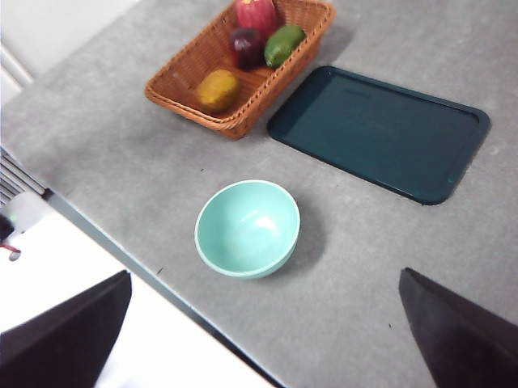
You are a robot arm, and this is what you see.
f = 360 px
the empty mint bowl at pixel (247,228) L/R of the jaws = left
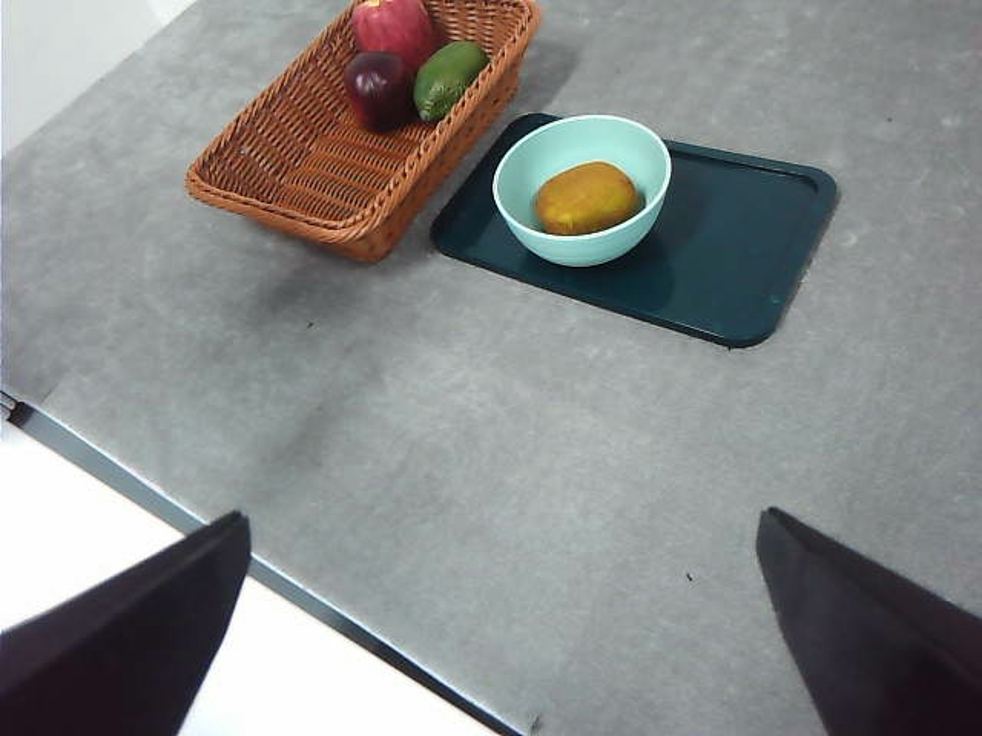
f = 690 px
the golden fruit L/R of the jaws = right
